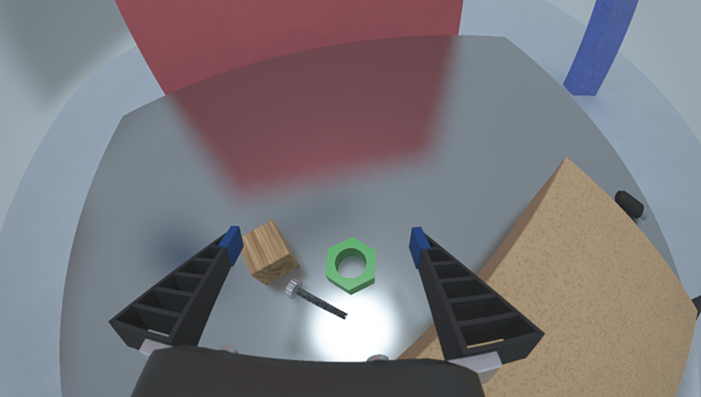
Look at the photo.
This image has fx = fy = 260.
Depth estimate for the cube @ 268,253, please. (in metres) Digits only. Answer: 0.163
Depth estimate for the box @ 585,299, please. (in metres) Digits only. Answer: 0.097
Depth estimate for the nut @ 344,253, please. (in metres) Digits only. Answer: 0.180
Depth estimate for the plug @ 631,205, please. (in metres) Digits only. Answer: 0.166
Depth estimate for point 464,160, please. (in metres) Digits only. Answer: 0.227
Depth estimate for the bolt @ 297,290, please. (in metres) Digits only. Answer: 0.168
